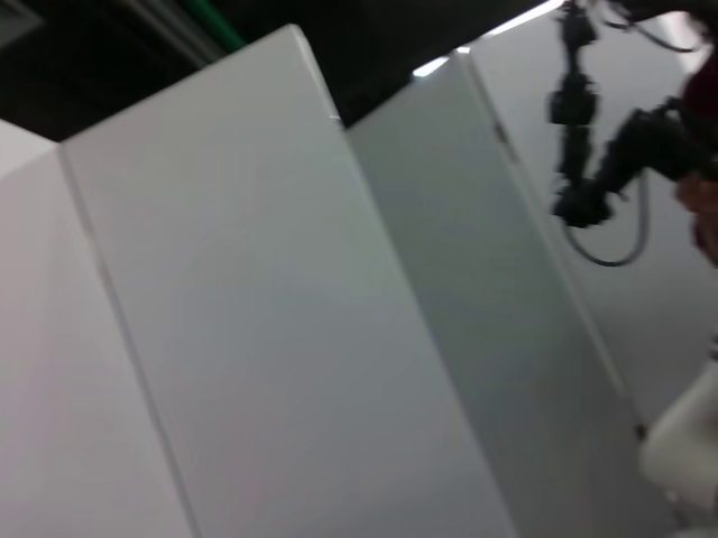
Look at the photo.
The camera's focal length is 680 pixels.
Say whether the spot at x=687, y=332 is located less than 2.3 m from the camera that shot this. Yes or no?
yes
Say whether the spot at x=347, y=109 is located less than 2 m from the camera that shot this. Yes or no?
no
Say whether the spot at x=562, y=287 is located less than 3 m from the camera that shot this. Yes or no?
yes
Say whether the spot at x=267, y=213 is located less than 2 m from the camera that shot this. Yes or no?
yes
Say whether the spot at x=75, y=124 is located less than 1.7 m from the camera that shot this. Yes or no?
no
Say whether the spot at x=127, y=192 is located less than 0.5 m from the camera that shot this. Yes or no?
no
